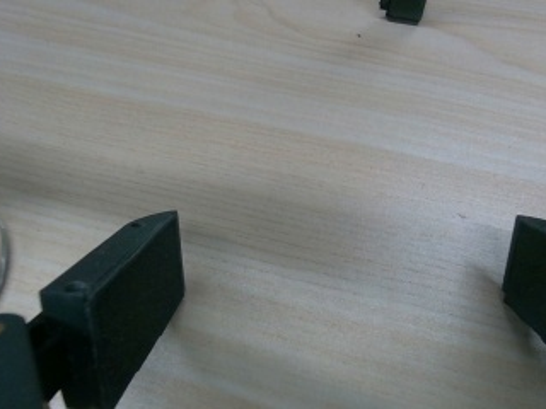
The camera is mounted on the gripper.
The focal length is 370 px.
(1) Could you estimate how far pixel (442, 374) is from the camera, in mm?
Solution: 88 millimeters
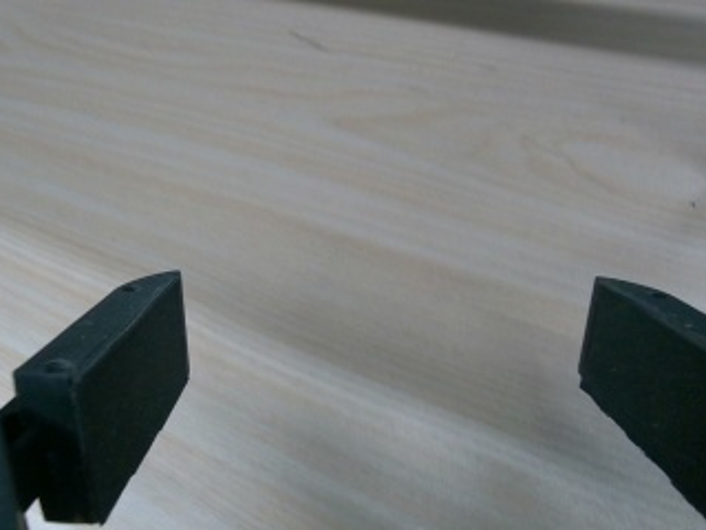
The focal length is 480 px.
(2) Could you estimate how far pixel (693, 473) is from the camera, in mm?
Solution: 71 millimeters
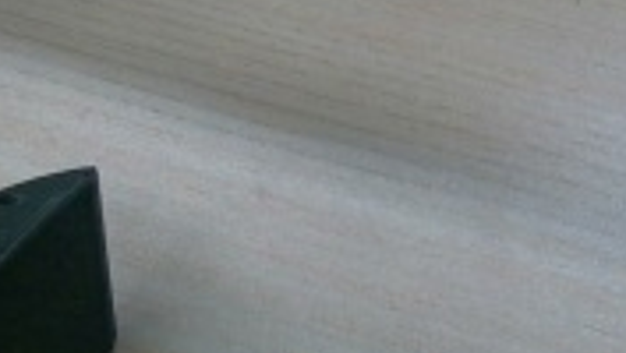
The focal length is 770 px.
(3) Could you estimate how far pixel (373, 171) is from the camera, in mm?
Solution: 109 millimeters
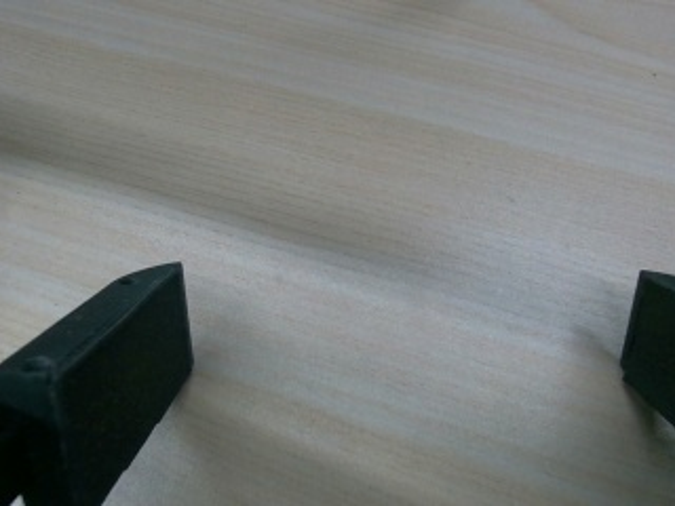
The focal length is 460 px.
(4) Could you estimate how far pixel (144, 188) is from the camera, in mm?
Solution: 122 millimeters
